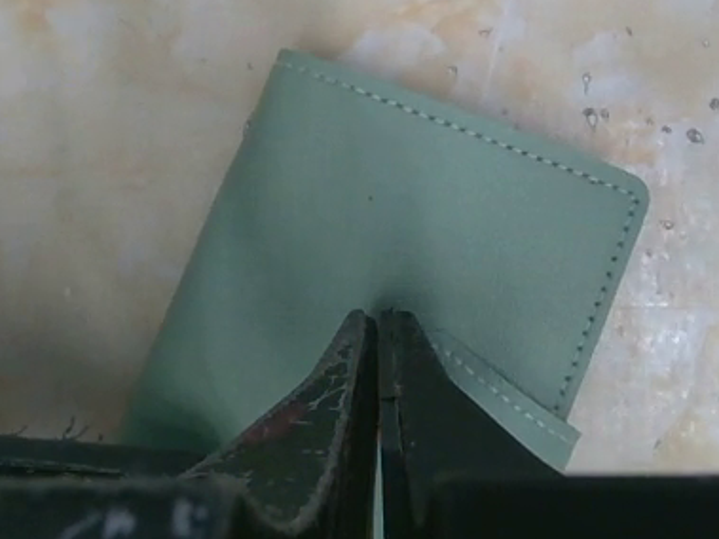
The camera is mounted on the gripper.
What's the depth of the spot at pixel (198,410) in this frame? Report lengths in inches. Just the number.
6.8
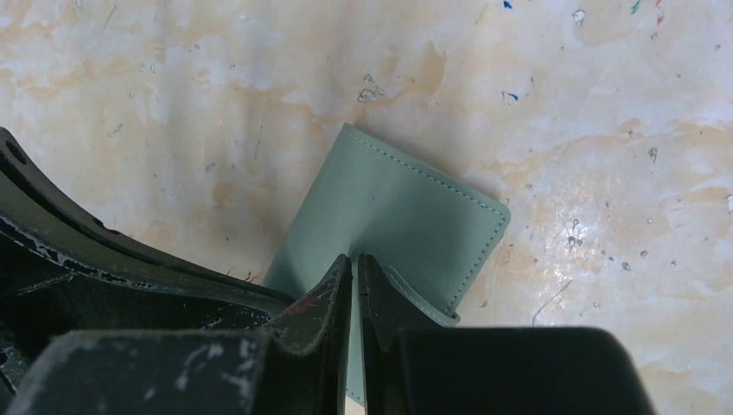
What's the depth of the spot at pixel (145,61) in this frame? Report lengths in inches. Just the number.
7.4
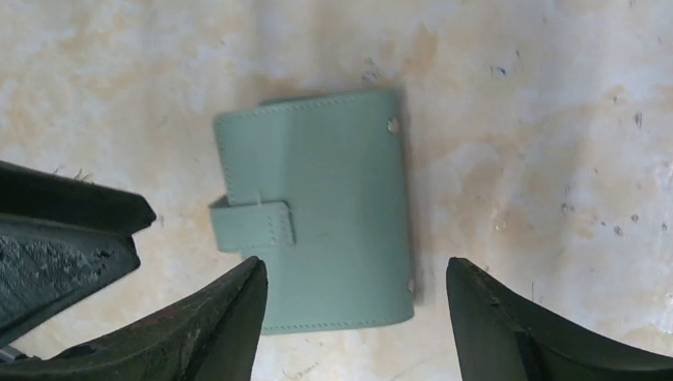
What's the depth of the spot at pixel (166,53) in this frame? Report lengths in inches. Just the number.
10.6
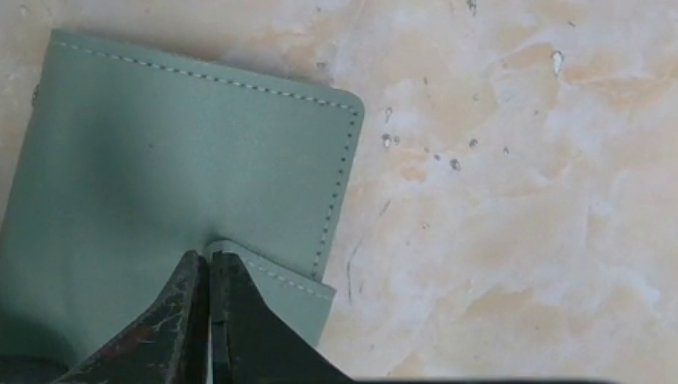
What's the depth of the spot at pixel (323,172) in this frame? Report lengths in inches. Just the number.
6.7
